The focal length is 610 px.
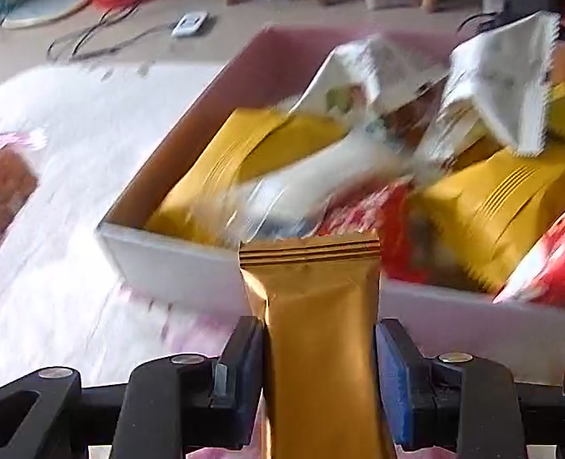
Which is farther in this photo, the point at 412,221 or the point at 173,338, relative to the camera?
the point at 173,338

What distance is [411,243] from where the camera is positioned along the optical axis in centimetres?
24.1

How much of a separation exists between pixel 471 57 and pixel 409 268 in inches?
4.08

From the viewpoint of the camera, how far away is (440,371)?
0.098 metres

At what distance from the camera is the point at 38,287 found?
1.021ft

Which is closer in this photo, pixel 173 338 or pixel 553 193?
pixel 553 193

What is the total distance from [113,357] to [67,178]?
15.3 cm

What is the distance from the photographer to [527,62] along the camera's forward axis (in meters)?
0.256

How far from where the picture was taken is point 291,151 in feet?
0.944

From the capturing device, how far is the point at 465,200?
0.240m

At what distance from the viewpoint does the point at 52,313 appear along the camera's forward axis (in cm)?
29.6

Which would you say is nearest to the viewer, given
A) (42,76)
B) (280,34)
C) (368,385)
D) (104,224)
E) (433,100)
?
(368,385)

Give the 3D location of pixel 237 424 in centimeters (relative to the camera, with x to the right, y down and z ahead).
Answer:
(-0.7, 3.1, 9.5)

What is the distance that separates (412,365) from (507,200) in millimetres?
148

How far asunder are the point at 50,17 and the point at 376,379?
61.30 inches

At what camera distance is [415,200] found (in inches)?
9.90

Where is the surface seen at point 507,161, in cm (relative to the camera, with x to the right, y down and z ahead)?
(9.4, -2.8, 24.3)

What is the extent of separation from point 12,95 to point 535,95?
0.413 m

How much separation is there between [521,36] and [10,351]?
29.1cm

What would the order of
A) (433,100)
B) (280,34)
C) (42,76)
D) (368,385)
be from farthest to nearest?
(42,76) → (280,34) → (433,100) → (368,385)

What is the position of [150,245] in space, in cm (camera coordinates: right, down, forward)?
(-5.5, 0.7, 25.0)

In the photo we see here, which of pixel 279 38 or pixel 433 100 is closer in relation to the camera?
pixel 433 100

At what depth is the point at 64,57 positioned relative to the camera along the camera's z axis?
1.255 metres
